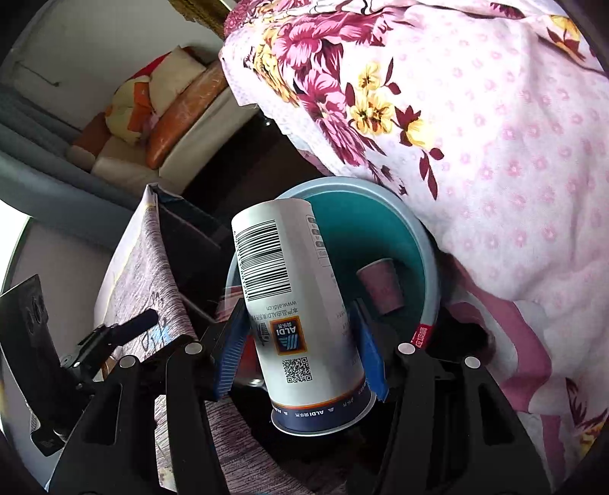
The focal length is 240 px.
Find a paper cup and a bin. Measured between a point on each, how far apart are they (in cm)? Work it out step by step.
Paper cup: at (383, 286), depth ≈ 36.5 cm
Bin: at (428, 267), depth ≈ 16.3 cm
Offset across the image ≈ 6.1 cm
Depth offset = 36.5 − 16.3 = 20.2 cm
Distance = √(offset across the image² + depth offset²) = √(6.1² + 20.2²) = 21.1 cm
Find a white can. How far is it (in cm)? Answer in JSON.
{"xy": [293, 301], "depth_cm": 9.8}
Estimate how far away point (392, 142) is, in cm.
13.1
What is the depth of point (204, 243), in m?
0.611
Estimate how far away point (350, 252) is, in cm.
36.3
